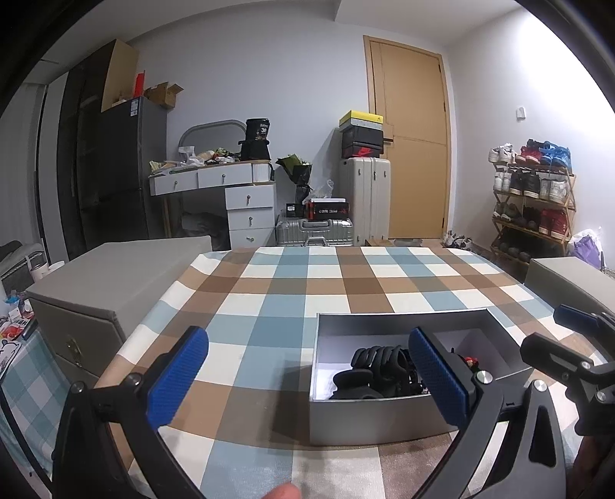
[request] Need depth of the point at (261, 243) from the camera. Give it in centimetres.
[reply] 168.7cm.
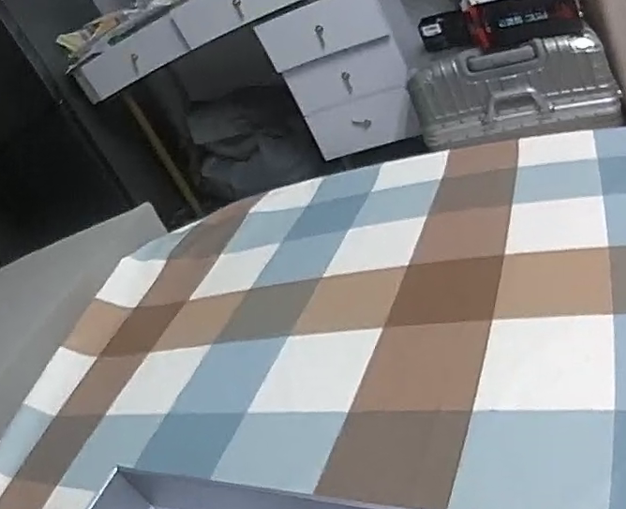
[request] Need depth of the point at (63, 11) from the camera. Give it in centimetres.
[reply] 187.3cm.
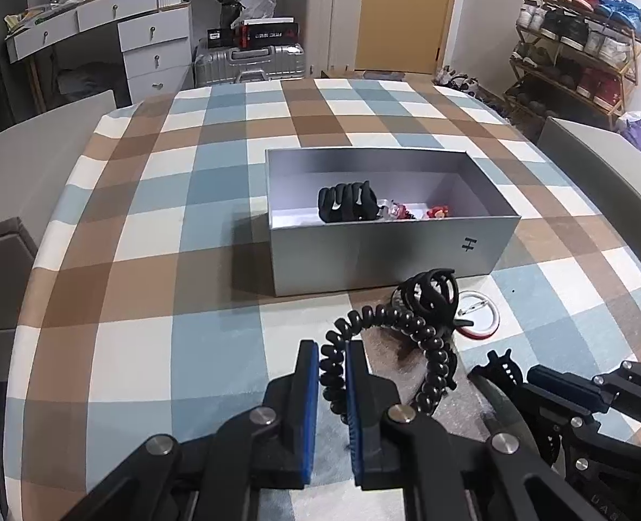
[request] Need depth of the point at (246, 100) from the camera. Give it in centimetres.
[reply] 49.1cm.
